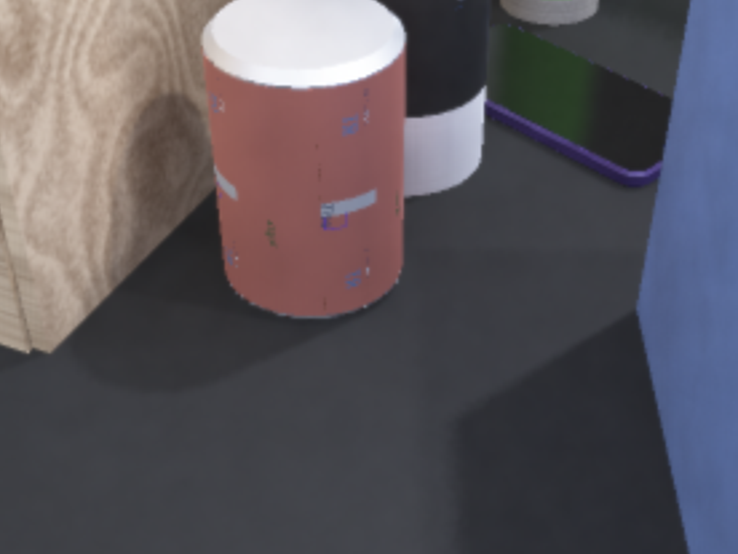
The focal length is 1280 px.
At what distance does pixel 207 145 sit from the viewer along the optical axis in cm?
57.6

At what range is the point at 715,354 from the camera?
1.288ft

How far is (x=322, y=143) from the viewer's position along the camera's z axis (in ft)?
1.52

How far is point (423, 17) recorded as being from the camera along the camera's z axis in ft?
1.76

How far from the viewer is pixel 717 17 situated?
403 millimetres
